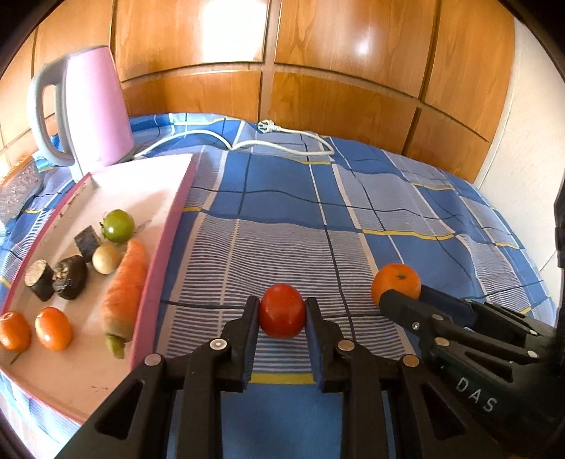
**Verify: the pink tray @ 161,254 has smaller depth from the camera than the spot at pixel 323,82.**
yep

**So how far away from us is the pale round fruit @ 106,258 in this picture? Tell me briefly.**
Depth: 13.8 cm.

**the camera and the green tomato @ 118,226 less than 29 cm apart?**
yep

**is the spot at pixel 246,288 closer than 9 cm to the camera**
nope

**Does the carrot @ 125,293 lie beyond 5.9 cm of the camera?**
yep

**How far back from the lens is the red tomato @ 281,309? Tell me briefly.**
About 10.8 cm.

